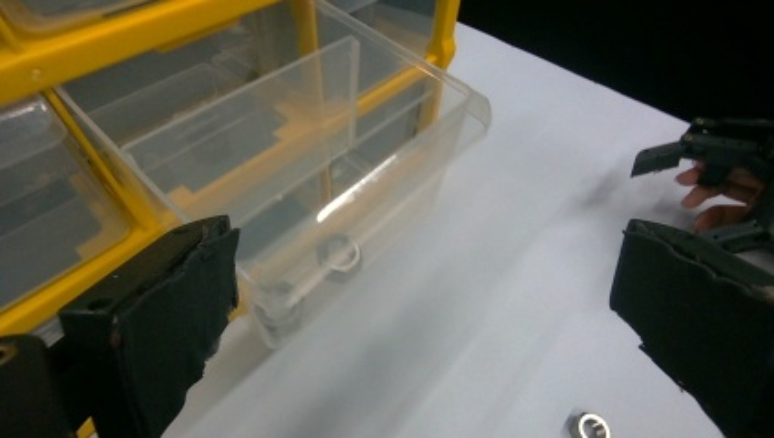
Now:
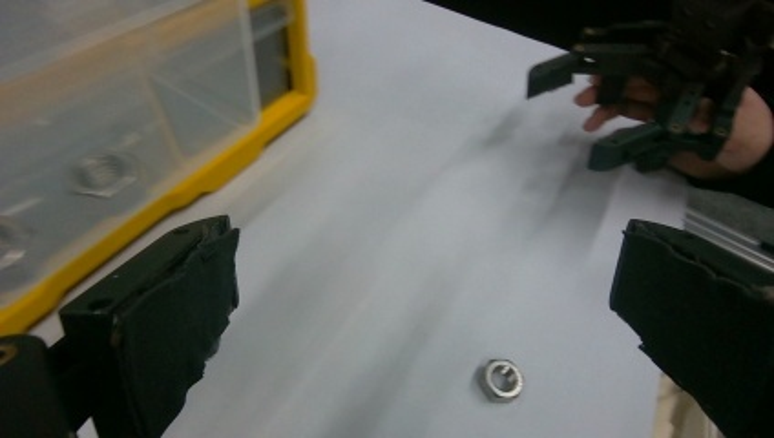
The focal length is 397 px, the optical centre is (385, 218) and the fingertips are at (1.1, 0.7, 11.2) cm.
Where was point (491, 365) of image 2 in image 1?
[583, 418]
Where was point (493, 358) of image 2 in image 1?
[585, 411]
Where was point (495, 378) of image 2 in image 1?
[586, 429]
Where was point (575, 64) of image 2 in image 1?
[682, 152]
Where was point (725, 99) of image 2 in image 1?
out of view
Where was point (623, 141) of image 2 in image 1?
[722, 238]
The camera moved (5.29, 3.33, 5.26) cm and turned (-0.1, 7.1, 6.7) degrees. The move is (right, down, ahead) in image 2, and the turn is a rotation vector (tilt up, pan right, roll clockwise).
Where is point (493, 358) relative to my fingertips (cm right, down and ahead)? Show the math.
Same point in image 1: (585, 411)
Lens distortion: small
With the camera's turn undone = (585, 411) rotated by (0.1, -7.1, -6.7) degrees = (546, 379)
Shift in x = 546 - 493 = 53 px
Pixels from centre = 546 - 385 = 161 px
Depth = (focal length · move right - pixels from centre · move ahead) / shift = (397 · 5.29 - 161 · 5.26) / 53 = (2100.13 - 846.86) / 53 = 1253.27 / 53 = 23.6 cm
Right of the camera = (x - centre x) · depth / focal length = (493 - 385) · 23.6 / 397 = 6.4 cm
Down from the camera = (y - centre y) · depth / focal length = (358 - 218) · 23.6 / 397 = 8.3 cm
From the fingertips = (right, down, depth) - fingertips = (6.4, 8.3, 23.6) - (1.1, 0.7, 11.2) = (5.3, 7.6, 12.4) cm
Between the fingers? no
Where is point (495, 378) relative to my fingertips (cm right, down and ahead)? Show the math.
Same point in image 1: (586, 429)
Lens distortion: small
With the camera's turn undone = (586, 429) rotated by (0.1, -7.1, -6.7) degrees = (549, 396)
Shift in x = 549 - 495 = 54 px
Pixels from centre = 549 - 385 = 164 px
Depth = (focal length · move right - pixels from centre · move ahead) / shift = (397 · 5.29 - 164 · 5.26) / 54 = (2100.13 - 862.64) / 54 = 1237.49 / 54 = 22.9 cm
Right of the camera ≈ 6.5 cm
Down from the camera ≈ 9.4 cm
From the fingertips = (right, down, depth) - fingertips = (6.5, 9.4, 22.9) - (1.1, 0.7, 11.2) = (5.4, 8.7, 11.7) cm
Between the fingers? no
